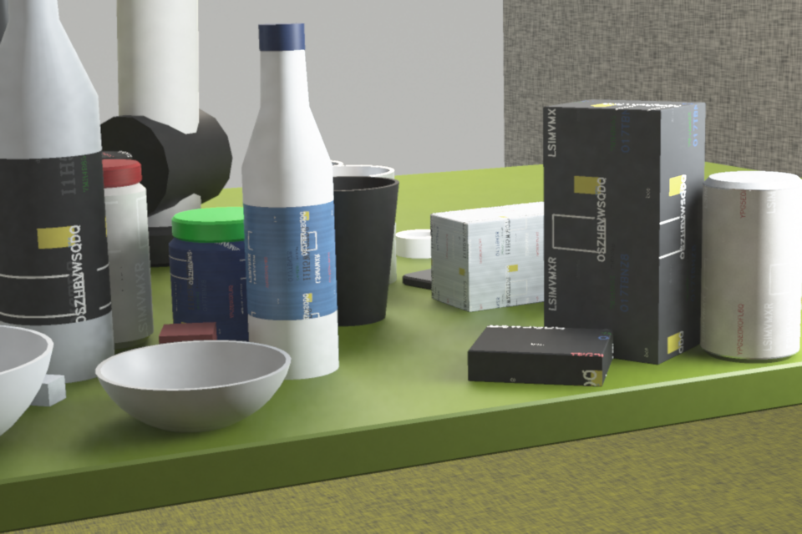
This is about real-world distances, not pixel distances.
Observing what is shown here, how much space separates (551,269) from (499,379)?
108 mm

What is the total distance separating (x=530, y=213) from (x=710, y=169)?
0.88 m

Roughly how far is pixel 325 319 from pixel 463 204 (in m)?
0.77

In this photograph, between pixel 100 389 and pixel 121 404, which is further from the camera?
pixel 100 389

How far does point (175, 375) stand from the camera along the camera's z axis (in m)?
0.89

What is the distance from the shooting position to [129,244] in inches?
39.91

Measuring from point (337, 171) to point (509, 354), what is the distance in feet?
1.37

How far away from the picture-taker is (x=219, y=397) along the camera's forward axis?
795 millimetres

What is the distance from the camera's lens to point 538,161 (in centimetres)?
621.4

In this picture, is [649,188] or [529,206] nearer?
[649,188]

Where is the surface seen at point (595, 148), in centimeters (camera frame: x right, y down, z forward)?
(13.0, -8.0, 94.7)

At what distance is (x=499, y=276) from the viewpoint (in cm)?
112.4

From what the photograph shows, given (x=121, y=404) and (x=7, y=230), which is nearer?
(x=121, y=404)

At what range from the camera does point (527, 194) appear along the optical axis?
1.75 metres

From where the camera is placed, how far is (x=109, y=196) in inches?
39.37

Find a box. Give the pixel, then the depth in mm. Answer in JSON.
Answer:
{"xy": [541, 355], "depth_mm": 903}

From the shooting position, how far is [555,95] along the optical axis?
19.813 ft

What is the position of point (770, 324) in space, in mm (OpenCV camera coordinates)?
(245, 38, 937)
